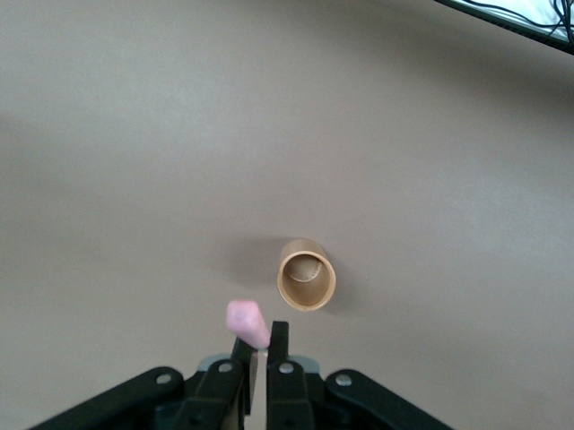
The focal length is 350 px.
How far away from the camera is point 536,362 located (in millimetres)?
613

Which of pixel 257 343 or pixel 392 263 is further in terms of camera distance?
pixel 392 263

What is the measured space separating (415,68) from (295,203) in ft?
0.976

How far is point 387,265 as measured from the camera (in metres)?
0.596

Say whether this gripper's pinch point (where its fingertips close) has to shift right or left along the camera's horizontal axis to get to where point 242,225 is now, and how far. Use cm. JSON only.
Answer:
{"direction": "left", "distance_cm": 6.8}

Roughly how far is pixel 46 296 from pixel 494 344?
31.16 inches

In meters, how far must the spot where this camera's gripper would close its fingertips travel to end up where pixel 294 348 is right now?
0.477

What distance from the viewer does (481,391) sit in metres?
0.617

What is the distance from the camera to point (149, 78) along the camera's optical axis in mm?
565

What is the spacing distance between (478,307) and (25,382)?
81.0cm

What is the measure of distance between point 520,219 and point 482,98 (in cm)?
21.4

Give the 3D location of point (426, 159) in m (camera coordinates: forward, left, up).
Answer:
(0.580, -0.230, 0.096)

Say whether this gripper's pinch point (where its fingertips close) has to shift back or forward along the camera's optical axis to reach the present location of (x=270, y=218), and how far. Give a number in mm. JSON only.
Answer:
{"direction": "forward", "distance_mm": 424}

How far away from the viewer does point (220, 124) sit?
22.56 inches

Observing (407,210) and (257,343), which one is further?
(407,210)

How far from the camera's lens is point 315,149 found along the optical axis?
0.577m

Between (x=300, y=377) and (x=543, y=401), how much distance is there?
0.736 metres

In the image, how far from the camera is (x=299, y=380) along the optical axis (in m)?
0.111

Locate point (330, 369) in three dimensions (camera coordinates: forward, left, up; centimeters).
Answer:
(61.2, -7.3, -27.1)

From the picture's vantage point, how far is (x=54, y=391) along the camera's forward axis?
0.612m

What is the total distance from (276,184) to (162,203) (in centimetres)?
19.5

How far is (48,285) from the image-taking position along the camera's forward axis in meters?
0.595

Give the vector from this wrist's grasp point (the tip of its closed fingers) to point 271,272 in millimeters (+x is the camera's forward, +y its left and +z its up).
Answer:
(432, 20, -37)

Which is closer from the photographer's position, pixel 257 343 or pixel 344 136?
pixel 257 343

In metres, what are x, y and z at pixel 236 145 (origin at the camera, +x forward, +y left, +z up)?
(0.576, 0.088, 0.118)
